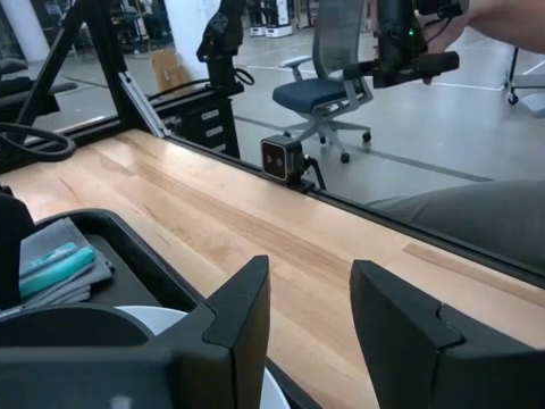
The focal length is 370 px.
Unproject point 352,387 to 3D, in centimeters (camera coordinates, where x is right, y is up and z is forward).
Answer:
(4.6, -10.6, 20.9)

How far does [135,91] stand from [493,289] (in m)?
0.646

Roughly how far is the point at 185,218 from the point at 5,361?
0.380m

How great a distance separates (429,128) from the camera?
252.8 centimetres

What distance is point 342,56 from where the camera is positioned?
2.348 metres

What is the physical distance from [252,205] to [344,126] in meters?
2.297

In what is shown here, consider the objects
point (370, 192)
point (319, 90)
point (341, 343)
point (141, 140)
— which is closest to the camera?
point (341, 343)

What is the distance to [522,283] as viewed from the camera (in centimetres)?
26.8

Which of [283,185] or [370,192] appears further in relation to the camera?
[370,192]

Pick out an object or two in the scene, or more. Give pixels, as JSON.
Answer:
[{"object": "seated person", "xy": [501, 216]}]

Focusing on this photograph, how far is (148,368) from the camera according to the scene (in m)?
0.035

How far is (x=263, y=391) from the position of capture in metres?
0.182

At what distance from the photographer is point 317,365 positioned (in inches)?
8.84

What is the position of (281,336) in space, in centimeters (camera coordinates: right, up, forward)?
(0.6, -8.9, 24.6)

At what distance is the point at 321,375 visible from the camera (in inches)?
8.59

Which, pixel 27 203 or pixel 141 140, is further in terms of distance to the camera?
pixel 141 140

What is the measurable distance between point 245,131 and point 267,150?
2515mm

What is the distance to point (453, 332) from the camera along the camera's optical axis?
0.204 ft
